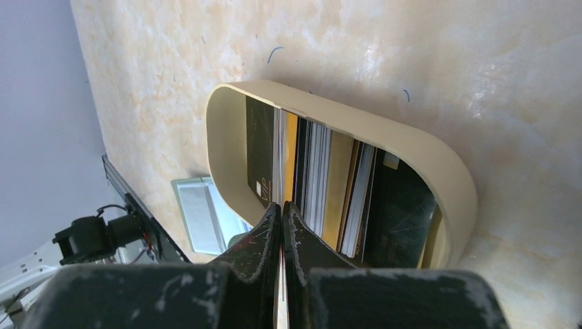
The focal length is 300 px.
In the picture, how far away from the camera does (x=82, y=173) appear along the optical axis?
0.827 m

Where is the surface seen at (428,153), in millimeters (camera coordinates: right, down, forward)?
(57, -6, 123)

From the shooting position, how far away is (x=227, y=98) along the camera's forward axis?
0.220 m

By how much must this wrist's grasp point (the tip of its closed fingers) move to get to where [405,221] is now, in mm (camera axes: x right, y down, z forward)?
(64, 8, 6)

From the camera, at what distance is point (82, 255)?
0.559 metres

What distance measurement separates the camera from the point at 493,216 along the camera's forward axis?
0.139 meters

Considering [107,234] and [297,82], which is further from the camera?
[107,234]

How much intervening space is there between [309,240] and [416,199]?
0.252 ft

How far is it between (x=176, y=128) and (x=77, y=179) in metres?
0.632

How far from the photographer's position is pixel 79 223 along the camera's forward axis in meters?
0.583

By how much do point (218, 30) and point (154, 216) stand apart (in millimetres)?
469

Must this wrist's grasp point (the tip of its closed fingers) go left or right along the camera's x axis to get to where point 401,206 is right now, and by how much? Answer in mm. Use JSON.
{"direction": "right", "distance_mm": 61}

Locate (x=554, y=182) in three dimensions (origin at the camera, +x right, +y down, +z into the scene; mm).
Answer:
(107, 6, 119)

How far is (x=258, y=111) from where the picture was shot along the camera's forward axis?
0.689 feet

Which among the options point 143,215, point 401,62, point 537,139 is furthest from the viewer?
point 143,215

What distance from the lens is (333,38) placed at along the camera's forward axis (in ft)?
0.580

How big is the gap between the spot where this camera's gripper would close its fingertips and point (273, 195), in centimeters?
6.7

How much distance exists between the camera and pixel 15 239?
2.554 feet

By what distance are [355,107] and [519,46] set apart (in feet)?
0.249

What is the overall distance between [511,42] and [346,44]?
0.081m

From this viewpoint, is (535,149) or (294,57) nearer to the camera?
(535,149)

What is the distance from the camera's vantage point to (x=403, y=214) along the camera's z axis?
15.4 cm

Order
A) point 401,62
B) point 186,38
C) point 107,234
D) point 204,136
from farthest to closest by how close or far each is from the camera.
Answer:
point 107,234 → point 204,136 → point 186,38 → point 401,62

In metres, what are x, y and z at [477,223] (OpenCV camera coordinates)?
(0.092, 0.028, 0.145)

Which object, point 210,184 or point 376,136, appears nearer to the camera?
point 376,136

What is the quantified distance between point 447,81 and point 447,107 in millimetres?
12

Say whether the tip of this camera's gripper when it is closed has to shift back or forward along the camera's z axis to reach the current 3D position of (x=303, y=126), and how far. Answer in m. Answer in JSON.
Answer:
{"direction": "forward", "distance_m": 0.031}
